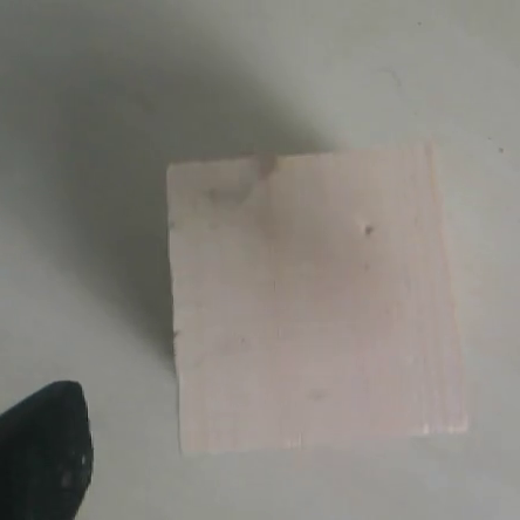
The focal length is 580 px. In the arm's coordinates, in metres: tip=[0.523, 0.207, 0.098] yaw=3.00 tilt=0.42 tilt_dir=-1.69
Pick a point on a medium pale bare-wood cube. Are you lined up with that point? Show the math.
Medium pale bare-wood cube: at (315, 316)
Going straight down, the gripper lands at: (315, 383)
Gap right in the image ≈ -0.001 m
Gap up in the image ≈ 0.019 m
Image right, in the arm's axes = (cos(yaw), sin(yaw)) = (cos(3.00), sin(3.00)) = (-0.990, 0.141)
Image up, in the arm's axes = (-sin(yaw), cos(yaw)) = (-0.141, -0.990)
Move = gap right × image right + gap up × image up = -0.001 × (-0.990, 0.141) + 0.019 × (-0.141, -0.990) = (-0.002, -0.019) m
Target = tip + move = (0.523, 0.207) + (-0.002, -0.019) = (0.521, 0.188) m
Distance to move = √((-0.002)² + (-0.019)²) = 0.019 m
Lined up (within 0.02 m)? 0.019 < 0.02, so yes
